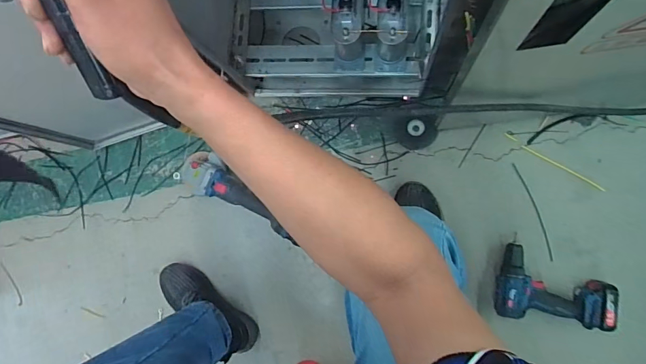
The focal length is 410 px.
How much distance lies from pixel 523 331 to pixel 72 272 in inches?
43.89

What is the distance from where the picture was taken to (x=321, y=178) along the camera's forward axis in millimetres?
316

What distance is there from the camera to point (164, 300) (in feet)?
3.37

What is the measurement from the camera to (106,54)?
239 mm

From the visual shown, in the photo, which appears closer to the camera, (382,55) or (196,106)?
(196,106)

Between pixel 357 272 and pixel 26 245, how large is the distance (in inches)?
43.76

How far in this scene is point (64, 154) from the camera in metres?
1.07

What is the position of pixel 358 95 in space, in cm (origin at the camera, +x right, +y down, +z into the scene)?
(8.3, -20.6, 97.4)

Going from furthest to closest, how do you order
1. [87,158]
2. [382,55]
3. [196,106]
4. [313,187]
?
[87,158]
[382,55]
[313,187]
[196,106]

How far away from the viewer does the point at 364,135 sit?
3.202 ft

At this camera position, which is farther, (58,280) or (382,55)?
(58,280)

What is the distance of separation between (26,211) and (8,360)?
39.9cm

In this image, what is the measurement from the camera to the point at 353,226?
32.9 cm

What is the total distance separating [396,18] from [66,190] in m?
0.94

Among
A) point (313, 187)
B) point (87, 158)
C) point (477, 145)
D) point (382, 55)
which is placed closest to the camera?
point (313, 187)

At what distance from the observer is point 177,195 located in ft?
3.37

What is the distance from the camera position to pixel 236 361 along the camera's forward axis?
1.01 metres

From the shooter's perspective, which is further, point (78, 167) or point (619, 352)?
point (78, 167)

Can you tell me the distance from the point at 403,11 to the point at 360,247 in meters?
0.57

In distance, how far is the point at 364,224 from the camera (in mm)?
330

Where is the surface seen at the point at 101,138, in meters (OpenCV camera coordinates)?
(-0.573, -0.113, 1.039)

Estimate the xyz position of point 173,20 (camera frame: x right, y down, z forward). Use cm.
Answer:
(-9.8, -10.6, 26.4)

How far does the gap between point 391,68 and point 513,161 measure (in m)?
0.35
